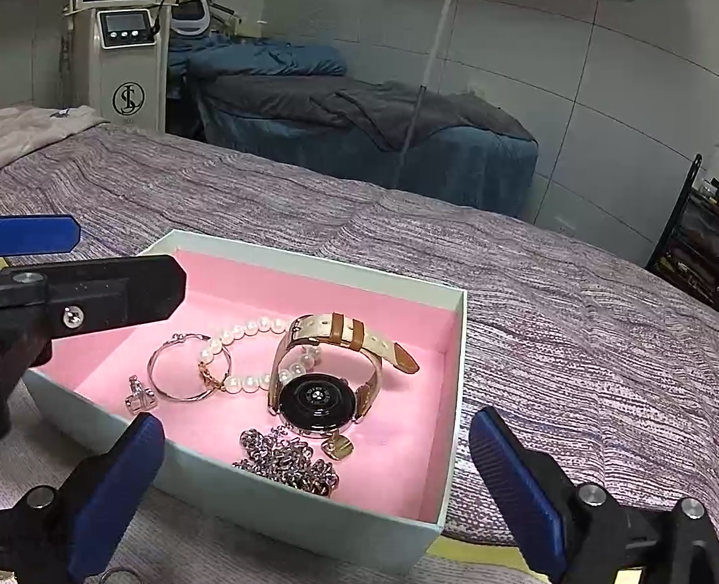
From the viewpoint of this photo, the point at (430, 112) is 0.872 meters away.
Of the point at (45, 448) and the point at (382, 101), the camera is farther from the point at (382, 101).
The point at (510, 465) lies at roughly 0.087 meters from the camera.
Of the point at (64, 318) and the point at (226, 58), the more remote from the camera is the point at (226, 58).
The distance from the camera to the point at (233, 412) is 0.196 meters.
